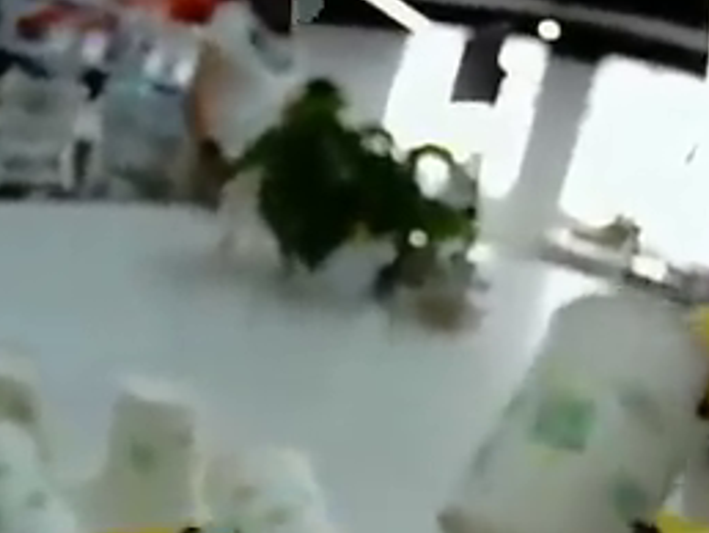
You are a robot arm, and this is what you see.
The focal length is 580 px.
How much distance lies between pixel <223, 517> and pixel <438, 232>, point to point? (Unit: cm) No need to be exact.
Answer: about 65 cm
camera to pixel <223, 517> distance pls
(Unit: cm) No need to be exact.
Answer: about 30 cm
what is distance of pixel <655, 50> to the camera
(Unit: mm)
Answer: about 4651 mm
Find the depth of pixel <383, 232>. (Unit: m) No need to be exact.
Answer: about 0.87 m
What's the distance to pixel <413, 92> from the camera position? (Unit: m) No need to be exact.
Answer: about 5.68 m
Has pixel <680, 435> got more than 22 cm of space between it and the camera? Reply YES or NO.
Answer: NO
